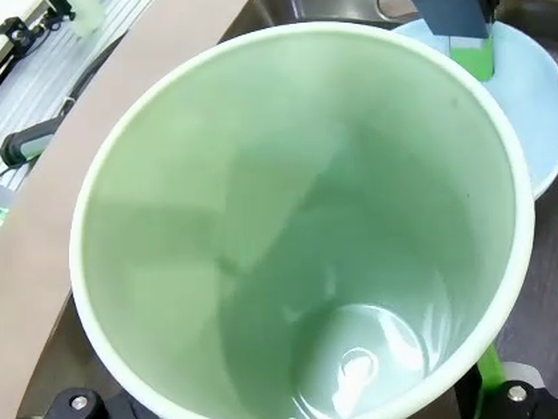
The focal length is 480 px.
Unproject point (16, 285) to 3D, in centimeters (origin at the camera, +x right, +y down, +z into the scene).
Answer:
(-20.4, 6.0, 33.4)

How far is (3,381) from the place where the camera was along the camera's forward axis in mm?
296

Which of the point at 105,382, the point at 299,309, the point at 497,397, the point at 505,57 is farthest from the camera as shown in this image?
the point at 105,382

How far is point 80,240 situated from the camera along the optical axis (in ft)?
0.303

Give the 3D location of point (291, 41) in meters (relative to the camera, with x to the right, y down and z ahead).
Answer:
(0.002, -0.039, 0.108)

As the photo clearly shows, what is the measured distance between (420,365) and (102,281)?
0.406ft

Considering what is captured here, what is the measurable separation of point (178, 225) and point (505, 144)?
0.080m

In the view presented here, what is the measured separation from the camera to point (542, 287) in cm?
20.6

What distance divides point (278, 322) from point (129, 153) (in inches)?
3.59

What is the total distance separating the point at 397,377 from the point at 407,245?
0.056 meters

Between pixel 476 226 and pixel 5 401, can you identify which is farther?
pixel 5 401

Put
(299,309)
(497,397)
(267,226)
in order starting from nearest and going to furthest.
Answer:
(497,397) → (267,226) → (299,309)

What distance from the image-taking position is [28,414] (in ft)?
0.800

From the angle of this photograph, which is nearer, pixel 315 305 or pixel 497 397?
pixel 497 397

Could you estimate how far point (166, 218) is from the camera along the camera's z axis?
118 millimetres

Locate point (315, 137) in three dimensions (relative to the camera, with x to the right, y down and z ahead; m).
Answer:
(0.010, -0.019, 0.128)

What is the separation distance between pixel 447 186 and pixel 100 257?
0.273 ft

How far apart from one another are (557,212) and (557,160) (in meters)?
0.048

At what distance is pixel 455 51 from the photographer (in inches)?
8.75

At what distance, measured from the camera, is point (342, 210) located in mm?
150

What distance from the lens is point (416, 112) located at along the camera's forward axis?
0.352 ft

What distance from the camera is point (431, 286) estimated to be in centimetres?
15.2

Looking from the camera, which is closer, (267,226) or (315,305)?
(267,226)
